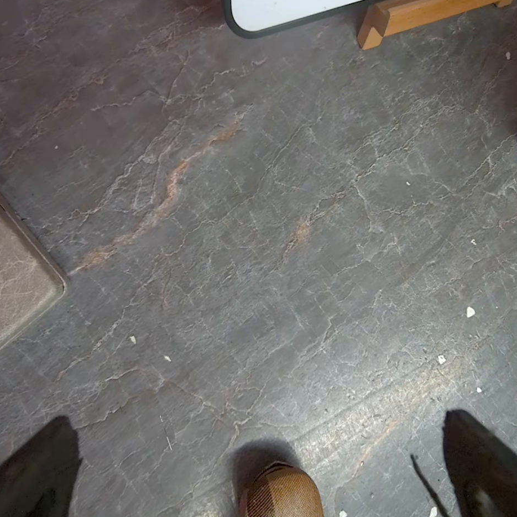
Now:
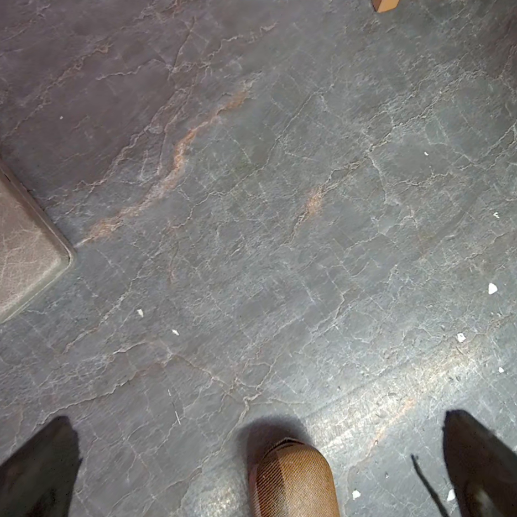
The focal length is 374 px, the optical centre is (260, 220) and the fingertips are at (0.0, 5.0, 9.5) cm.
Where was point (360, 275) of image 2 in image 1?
[346, 300]
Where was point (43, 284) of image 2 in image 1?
[38, 314]
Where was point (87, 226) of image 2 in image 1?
[80, 255]
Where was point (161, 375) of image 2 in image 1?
[153, 401]
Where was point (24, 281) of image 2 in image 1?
[18, 312]
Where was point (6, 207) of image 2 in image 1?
[1, 238]
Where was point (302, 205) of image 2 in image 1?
[291, 233]
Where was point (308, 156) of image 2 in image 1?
[297, 186]
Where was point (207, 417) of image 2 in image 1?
[198, 442]
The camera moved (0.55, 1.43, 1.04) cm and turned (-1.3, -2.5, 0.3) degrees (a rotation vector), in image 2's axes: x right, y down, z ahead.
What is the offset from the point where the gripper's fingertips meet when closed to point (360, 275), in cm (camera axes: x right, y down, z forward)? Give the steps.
Same point in image 1: (346, 300)
Lens distortion: small, but non-square pixels can throw off triangulation
Estimated depth ~ 30.3 cm
Right of the camera ~ 8.2 cm
Down from the camera ~ 4.1 cm
Offset = (right, down, depth) - fingertips = (8.2, 4.1, 30.3) - (0.0, 5.0, 9.5) = (8.2, -0.9, 20.8) cm
Between the fingers? no
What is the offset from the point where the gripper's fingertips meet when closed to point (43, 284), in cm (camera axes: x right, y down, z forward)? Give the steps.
Same point in image 1: (38, 314)
Lens distortion: small, but non-square pixels can throw off triangulation
Estimated depth ~ 24.6 cm
Right of the camera ~ -14.3 cm
Down from the camera ~ 3.9 cm
Offset = (right, down, depth) - fingertips = (-14.3, 3.9, 24.6) - (0.0, 5.0, 9.5) = (-14.3, -1.1, 15.1) cm
Between the fingers? no
